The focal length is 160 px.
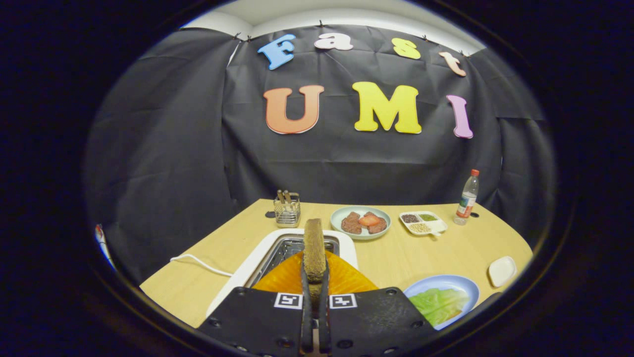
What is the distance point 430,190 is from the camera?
0.73 m

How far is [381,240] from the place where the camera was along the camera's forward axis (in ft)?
1.36

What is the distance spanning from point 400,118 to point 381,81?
258 millimetres

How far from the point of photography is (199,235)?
58.2 cm

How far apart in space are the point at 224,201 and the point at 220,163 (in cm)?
24.0

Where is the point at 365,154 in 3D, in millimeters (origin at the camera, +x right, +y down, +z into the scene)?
(215, -150, 747)

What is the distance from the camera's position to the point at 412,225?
17.64 inches

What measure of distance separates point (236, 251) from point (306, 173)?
0.55m

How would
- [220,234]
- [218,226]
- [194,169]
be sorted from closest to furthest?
[220,234] → [194,169] → [218,226]

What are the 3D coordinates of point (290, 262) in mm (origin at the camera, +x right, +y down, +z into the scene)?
(-25, 75, 111)

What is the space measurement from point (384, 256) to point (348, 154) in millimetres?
557

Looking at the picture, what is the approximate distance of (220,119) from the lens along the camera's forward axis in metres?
0.68

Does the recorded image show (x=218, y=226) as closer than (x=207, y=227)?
No

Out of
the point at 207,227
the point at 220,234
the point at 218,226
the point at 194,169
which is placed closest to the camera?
the point at 220,234

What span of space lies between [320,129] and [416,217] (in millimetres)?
624

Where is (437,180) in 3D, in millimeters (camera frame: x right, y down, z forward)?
(637, -4, 710)

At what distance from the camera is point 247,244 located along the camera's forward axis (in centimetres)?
39.6

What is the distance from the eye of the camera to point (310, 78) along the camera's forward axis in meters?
0.69

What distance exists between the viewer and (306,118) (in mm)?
746

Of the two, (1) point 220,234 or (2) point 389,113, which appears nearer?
(1) point 220,234

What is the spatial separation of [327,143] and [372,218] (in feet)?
1.52

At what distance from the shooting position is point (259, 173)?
2.700 ft
